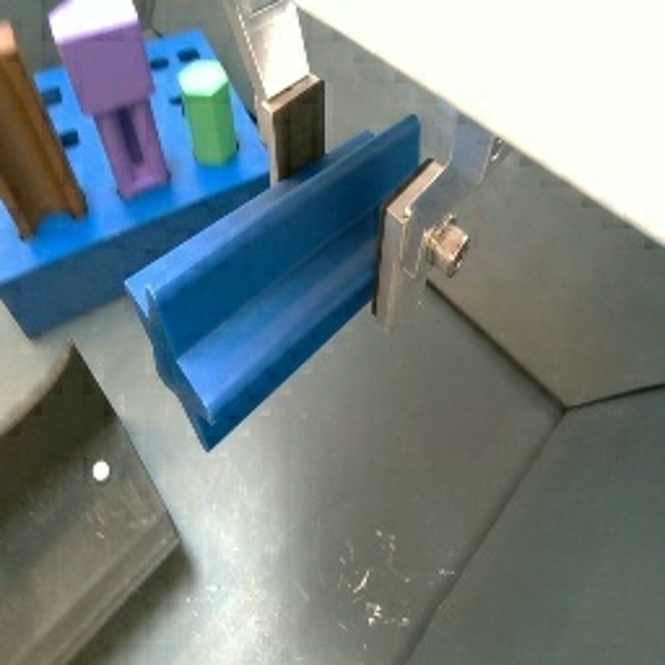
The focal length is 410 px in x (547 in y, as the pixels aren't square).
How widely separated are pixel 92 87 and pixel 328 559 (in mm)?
285

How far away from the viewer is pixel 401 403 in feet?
1.011

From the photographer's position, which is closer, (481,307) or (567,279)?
(567,279)

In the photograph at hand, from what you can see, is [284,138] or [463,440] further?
[463,440]

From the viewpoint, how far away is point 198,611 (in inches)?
9.49

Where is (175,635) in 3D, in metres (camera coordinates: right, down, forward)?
(-0.088, 0.133, 0.236)

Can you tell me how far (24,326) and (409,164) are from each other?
0.326 meters

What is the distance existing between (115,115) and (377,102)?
225 mm

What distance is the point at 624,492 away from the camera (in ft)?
0.744

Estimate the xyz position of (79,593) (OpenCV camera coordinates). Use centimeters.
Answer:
(-14.6, 11.6, 23.8)

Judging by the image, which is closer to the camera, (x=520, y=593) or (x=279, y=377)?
(x=279, y=377)

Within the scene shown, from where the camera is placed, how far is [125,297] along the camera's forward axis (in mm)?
351

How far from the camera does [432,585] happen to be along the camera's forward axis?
0.250 metres

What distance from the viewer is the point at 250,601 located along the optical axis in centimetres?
24.4

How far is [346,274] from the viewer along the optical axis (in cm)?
11.9

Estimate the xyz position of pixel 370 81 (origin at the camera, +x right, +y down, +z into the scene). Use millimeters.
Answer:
(43, -180, 386)

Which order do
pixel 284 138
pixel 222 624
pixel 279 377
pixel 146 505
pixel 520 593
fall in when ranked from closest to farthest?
1. pixel 279 377
2. pixel 284 138
3. pixel 520 593
4. pixel 222 624
5. pixel 146 505

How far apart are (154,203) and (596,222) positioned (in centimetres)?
33.6

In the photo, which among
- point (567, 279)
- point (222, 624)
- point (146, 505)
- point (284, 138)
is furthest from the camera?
point (567, 279)

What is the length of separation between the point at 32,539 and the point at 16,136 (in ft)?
0.672

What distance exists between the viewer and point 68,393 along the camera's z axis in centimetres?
25.1

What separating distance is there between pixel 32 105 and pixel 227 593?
0.887 feet

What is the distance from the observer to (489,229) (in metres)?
0.324
